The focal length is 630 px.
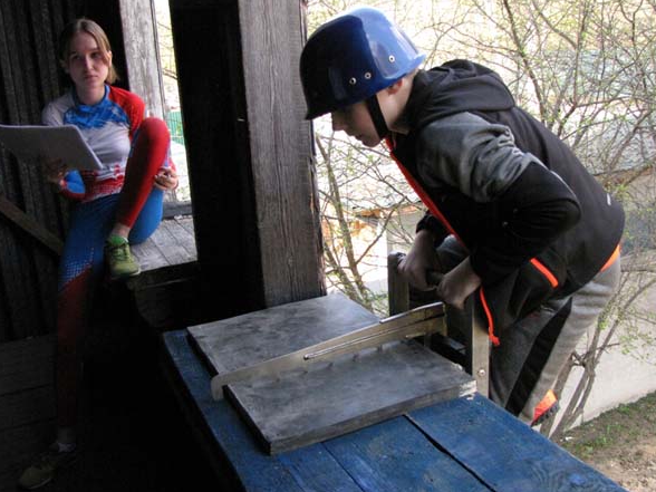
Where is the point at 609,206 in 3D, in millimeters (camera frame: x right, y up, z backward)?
(768, 106, -1686)

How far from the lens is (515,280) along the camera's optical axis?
1.54 m

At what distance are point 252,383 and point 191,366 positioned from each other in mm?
311

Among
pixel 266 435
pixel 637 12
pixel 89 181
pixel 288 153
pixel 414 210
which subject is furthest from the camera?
pixel 414 210

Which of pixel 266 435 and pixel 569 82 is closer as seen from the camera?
pixel 266 435

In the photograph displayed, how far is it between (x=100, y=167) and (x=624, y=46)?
5.15m

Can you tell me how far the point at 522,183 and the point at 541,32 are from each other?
5.17 meters

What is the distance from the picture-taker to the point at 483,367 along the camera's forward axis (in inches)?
63.1

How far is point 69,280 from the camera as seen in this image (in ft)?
8.23

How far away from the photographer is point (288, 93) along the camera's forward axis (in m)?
1.95

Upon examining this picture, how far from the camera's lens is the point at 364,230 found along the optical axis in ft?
22.3

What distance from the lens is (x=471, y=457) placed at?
122cm

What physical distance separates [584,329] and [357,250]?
5.23 metres

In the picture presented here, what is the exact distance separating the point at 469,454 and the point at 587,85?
5.58m

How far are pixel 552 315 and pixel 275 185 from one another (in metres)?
0.93

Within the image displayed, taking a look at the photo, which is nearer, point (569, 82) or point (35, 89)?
point (35, 89)

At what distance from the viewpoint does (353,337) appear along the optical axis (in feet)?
5.35

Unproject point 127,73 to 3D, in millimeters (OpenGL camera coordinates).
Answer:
(-1138, 984, -3593)

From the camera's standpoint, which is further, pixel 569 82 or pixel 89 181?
pixel 569 82

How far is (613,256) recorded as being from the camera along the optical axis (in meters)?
1.70

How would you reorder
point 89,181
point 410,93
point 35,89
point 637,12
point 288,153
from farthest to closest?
point 637,12, point 35,89, point 89,181, point 288,153, point 410,93

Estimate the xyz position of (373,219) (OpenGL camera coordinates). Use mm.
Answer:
(474, 280, -6545)

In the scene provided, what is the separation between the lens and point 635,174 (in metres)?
6.29
